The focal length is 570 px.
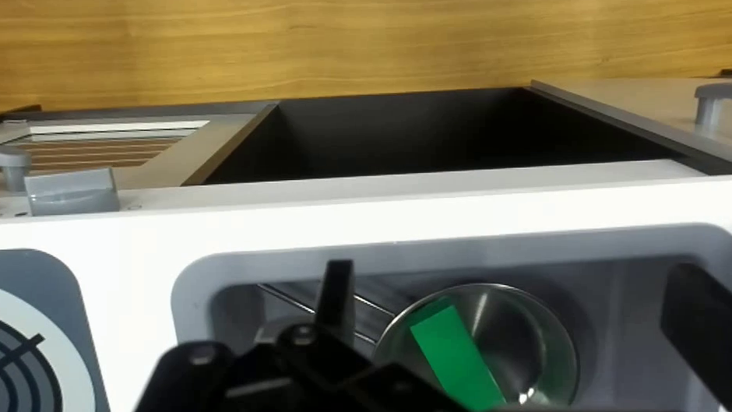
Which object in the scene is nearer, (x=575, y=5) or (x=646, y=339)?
(x=646, y=339)

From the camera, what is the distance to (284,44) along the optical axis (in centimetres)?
72.1

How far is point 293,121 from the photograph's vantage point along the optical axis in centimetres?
67.2

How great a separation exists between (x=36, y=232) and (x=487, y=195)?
0.186 meters

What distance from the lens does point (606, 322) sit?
333mm

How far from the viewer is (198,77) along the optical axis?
28.88 inches

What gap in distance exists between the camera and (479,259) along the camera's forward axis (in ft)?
0.804

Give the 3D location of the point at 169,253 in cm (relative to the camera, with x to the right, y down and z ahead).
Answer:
(-8.2, 2.0, 24.7)

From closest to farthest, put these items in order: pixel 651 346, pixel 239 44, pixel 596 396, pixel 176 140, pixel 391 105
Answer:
pixel 651 346 → pixel 596 396 → pixel 176 140 → pixel 391 105 → pixel 239 44

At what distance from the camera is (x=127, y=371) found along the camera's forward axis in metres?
0.266

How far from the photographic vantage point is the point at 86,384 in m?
0.269

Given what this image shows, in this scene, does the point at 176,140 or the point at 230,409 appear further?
the point at 176,140

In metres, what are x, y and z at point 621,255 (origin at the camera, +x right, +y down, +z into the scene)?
(0.112, 0.022, 0.243)

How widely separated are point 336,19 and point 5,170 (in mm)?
454

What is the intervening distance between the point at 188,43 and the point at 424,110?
0.993 feet

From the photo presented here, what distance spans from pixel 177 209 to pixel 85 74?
58.0cm

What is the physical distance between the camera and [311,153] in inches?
26.76

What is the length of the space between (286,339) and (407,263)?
13.5 centimetres

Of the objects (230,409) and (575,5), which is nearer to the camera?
(230,409)

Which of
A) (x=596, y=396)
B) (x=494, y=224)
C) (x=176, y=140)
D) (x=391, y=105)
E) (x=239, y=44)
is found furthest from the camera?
(x=239, y=44)

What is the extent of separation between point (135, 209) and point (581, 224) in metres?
0.196

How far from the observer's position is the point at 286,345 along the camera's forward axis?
114 millimetres

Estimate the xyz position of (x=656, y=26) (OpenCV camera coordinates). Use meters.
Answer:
(0.374, -0.231, 0.714)
